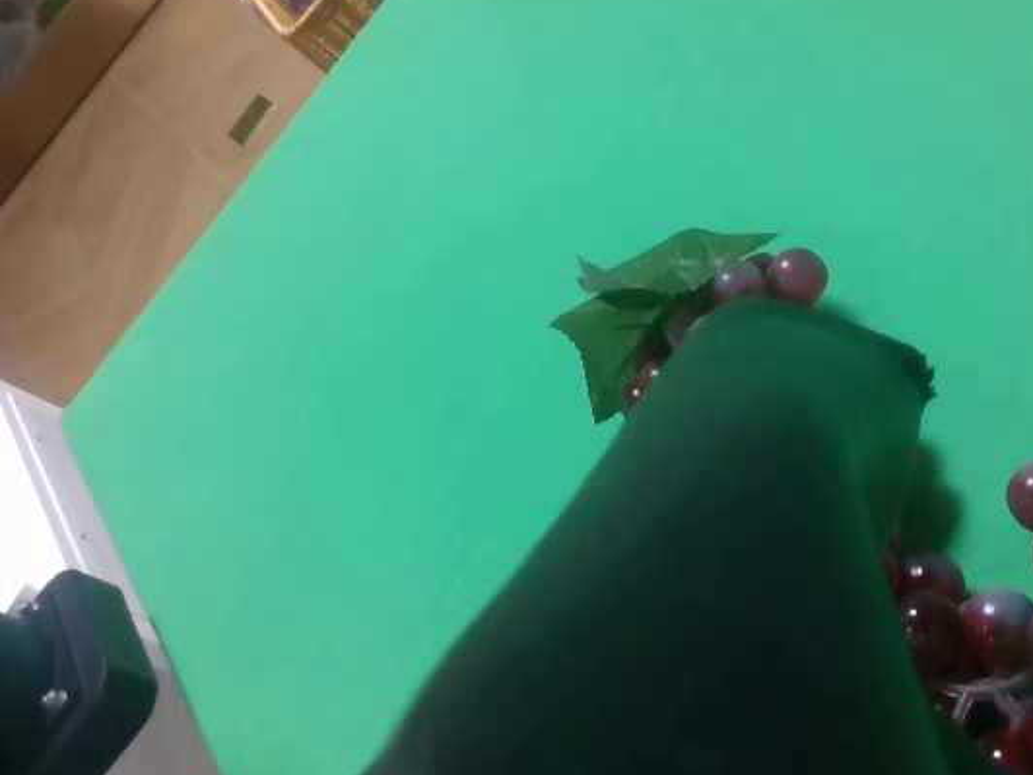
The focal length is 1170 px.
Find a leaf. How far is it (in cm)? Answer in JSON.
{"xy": [684, 261], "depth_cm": 38.2}
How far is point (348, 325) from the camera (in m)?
0.572
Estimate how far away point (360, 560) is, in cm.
47.8
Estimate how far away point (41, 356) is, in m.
2.293
